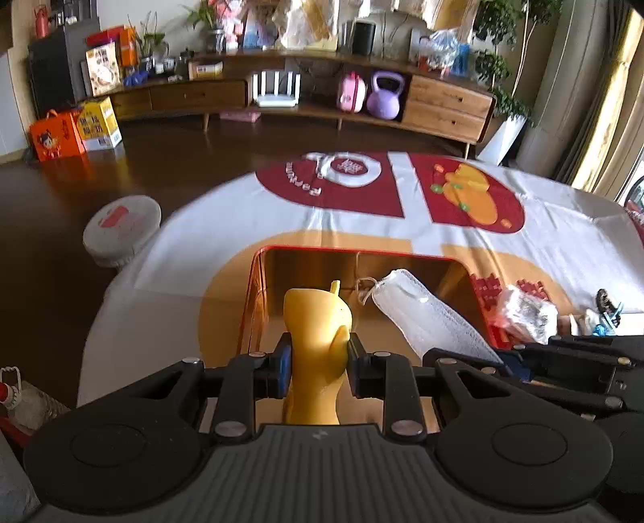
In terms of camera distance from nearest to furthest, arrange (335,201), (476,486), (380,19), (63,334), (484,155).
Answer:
(476,486) → (335,201) → (63,334) → (380,19) → (484,155)

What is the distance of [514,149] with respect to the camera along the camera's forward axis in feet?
5.318

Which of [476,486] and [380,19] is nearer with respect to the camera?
[476,486]

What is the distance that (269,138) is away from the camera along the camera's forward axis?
1.542 m

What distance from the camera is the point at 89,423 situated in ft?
0.162

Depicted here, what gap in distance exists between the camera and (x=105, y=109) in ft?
4.086

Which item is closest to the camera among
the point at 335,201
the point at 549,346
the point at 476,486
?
the point at 476,486

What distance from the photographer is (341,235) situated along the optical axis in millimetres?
348

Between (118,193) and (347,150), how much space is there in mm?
1189

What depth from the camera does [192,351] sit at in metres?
0.237

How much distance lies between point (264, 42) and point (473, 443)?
1898 millimetres

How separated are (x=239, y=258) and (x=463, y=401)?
0.276m

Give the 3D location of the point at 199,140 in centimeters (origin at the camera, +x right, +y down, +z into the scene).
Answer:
(-67.3, -72.4, 149.9)

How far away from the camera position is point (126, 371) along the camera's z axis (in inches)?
8.39

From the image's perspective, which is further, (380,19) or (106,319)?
(380,19)

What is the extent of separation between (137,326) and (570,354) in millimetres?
329

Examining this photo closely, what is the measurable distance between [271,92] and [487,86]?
1.308 metres

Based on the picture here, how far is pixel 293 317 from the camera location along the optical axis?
145mm

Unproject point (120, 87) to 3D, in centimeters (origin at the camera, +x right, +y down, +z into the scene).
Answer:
(-120.1, -109.0, 127.4)

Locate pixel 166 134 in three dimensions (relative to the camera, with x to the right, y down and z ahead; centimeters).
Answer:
(-93.7, -82.2, 154.2)

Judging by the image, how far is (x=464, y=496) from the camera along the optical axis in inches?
1.48

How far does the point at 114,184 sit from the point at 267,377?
1.582 m

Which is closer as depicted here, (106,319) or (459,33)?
(106,319)
